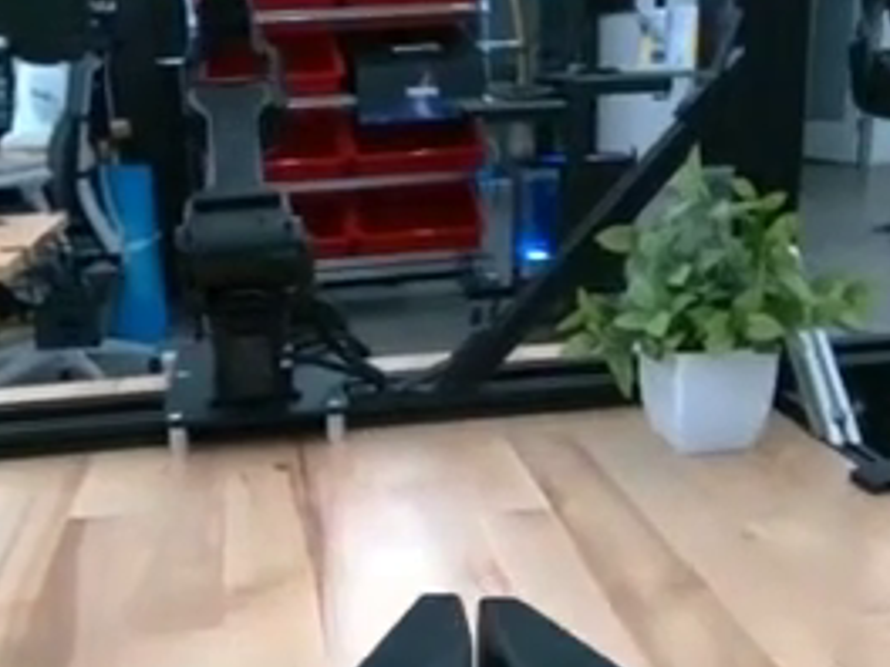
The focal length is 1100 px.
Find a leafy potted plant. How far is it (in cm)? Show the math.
Location: (723, 298)
Edge pixels: (627, 226), (778, 371)
Apparent span = √((778 - 627)² + (371 - 226)²) = 209 px
Actual span ≈ 12.6 cm
Distance from the camera = focal length · actual span / apparent span = 1100 · 12.6 / 209 = 66.3 cm
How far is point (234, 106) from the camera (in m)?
0.855
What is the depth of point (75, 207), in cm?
365.7
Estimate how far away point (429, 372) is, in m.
0.773
